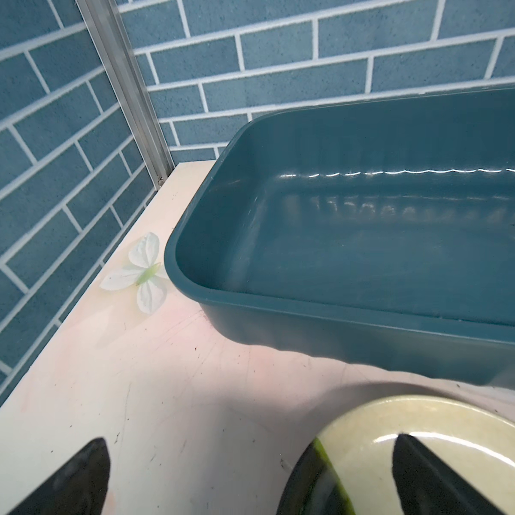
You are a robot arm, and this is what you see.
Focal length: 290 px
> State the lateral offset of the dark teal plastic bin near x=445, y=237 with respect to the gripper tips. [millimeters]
right 168
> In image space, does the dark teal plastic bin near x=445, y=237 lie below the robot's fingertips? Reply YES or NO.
NO.
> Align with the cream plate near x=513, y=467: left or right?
right
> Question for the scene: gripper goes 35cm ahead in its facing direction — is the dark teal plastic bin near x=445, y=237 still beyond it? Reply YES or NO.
NO.
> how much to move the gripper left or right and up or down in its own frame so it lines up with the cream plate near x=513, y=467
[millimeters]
right 133; down 53
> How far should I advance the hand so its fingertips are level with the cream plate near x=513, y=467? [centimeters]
2.6
